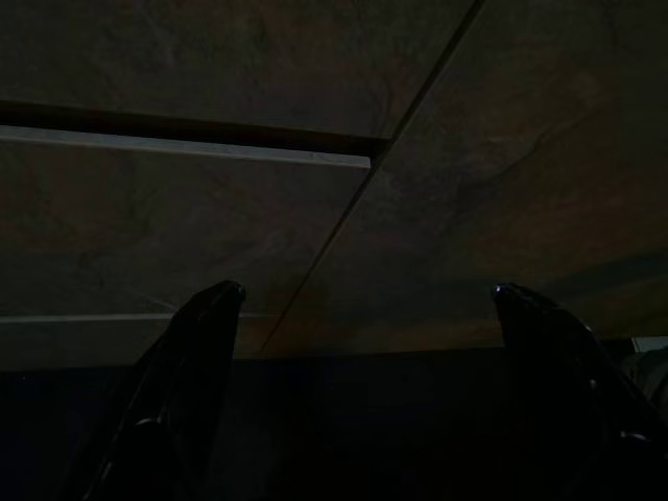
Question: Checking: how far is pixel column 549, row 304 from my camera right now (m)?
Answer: Approx. 0.095 m

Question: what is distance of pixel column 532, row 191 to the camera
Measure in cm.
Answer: Approx. 24.4 cm

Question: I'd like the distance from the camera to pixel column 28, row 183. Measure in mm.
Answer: Approx. 188 mm

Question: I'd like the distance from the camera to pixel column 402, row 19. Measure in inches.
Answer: Approx. 5.3 in

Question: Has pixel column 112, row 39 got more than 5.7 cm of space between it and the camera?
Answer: Yep

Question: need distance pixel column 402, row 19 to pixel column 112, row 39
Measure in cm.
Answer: Approx. 9.0 cm

